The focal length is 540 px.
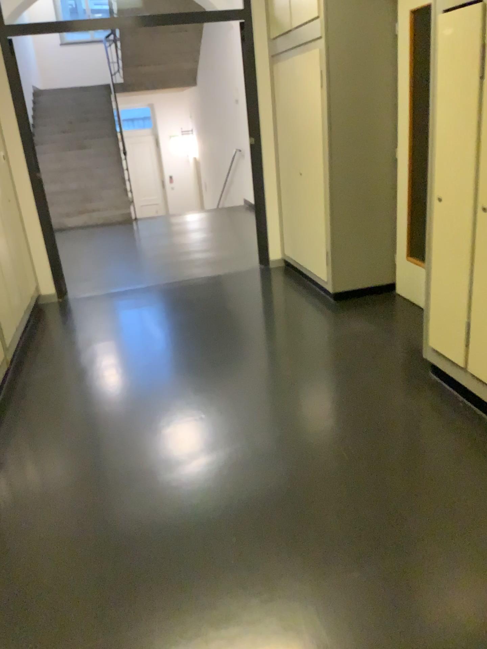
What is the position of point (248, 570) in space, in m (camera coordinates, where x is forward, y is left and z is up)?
(1.84, -0.02, -0.86)

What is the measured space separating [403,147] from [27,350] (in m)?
3.01

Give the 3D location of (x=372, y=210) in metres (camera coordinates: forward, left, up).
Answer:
(4.03, -0.97, 0.79)

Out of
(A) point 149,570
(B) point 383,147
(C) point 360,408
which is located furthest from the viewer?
(B) point 383,147

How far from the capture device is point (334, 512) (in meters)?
2.07

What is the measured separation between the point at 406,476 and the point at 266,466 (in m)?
0.58

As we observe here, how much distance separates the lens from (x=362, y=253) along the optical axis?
4125 mm

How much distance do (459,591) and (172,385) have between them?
6.23 ft

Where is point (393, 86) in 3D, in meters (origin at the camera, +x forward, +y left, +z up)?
(3.76, -1.04, 1.60)

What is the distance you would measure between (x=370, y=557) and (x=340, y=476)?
17.4 inches

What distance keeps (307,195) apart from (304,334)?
1246mm

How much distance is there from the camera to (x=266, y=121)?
16.1ft

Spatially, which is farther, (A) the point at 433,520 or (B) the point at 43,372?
(B) the point at 43,372

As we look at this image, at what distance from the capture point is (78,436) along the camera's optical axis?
108 inches

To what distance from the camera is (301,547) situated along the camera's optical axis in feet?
6.29

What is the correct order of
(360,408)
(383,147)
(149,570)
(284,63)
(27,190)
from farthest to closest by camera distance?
(27,190) → (284,63) → (383,147) → (360,408) → (149,570)

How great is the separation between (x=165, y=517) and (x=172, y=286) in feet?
10.1

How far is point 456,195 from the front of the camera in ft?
7.93

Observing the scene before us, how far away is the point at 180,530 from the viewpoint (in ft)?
6.76

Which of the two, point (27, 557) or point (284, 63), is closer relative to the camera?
point (27, 557)

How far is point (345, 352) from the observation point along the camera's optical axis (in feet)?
11.2

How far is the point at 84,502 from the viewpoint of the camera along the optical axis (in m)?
2.26
